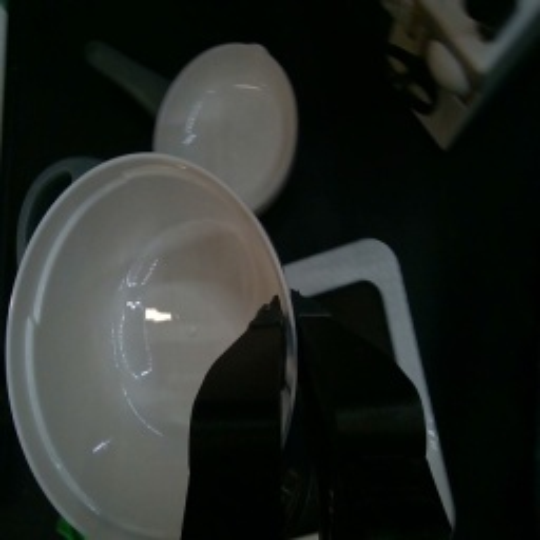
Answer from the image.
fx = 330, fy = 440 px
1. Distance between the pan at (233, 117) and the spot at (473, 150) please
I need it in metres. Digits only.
0.197
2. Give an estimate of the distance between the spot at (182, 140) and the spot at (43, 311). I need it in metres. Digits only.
0.169
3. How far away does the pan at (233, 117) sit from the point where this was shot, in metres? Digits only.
0.286
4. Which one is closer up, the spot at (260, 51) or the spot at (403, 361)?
spot at (403, 361)
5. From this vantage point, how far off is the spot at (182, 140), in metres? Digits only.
0.282
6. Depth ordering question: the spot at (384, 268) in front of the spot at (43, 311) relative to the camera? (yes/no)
no
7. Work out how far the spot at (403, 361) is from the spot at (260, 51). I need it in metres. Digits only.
0.222
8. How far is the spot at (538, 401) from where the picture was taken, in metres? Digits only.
0.228
